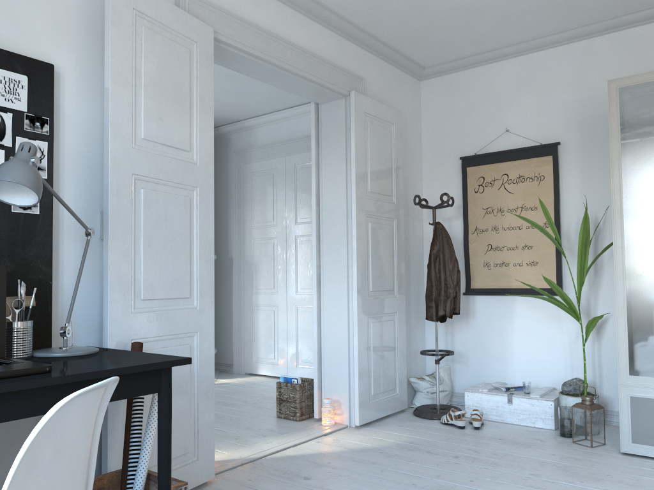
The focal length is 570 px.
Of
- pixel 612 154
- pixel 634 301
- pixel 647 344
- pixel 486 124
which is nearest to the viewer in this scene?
pixel 612 154

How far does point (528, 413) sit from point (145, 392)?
9.57 ft

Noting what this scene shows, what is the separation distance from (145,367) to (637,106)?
249 inches

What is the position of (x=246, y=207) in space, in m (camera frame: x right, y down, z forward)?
(-0.89, -0.53, 6.28)

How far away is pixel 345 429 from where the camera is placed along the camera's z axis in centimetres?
387

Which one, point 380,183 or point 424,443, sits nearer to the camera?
point 424,443

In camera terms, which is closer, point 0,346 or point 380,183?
point 0,346

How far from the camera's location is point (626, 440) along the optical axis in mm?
3223

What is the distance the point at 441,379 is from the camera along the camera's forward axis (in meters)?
4.52

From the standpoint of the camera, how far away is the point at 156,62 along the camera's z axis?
261cm

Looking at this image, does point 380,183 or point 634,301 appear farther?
point 634,301

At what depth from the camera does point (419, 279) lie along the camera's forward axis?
480 centimetres

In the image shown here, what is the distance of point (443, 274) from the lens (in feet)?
13.8

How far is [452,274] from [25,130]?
296 centimetres

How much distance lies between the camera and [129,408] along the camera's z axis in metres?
2.28

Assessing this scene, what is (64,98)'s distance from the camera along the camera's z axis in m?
2.40

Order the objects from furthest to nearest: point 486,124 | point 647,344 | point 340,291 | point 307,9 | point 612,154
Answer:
point 647,344 > point 486,124 > point 340,291 > point 307,9 > point 612,154

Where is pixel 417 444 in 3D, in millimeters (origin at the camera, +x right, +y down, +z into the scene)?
(557, 1166, 3491)

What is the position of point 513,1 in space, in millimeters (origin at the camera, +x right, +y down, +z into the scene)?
(1213, -1656, 3691)

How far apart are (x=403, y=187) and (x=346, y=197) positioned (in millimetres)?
668

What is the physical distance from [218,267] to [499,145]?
3540 millimetres

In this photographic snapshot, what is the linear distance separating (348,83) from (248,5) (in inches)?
38.2

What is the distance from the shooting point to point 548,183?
4223mm
